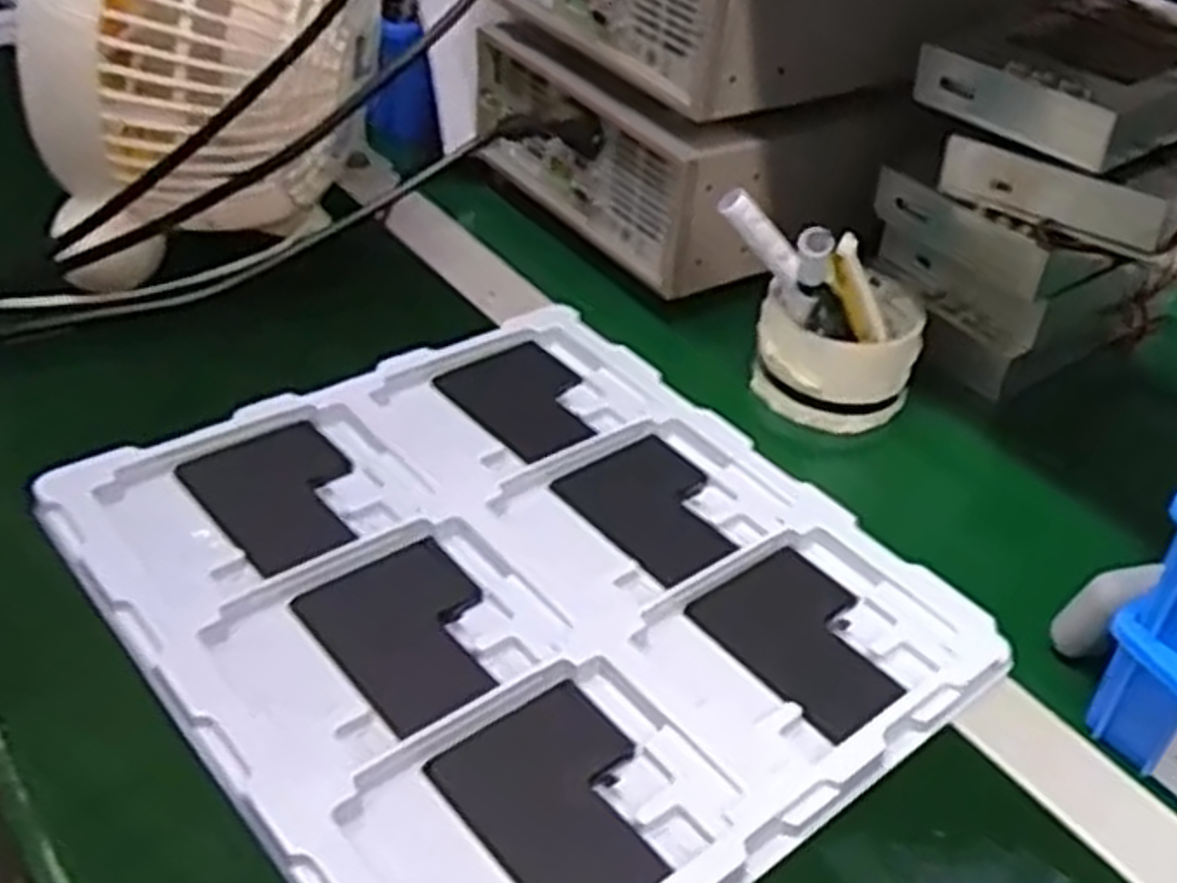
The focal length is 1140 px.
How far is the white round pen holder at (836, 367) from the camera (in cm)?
61.8
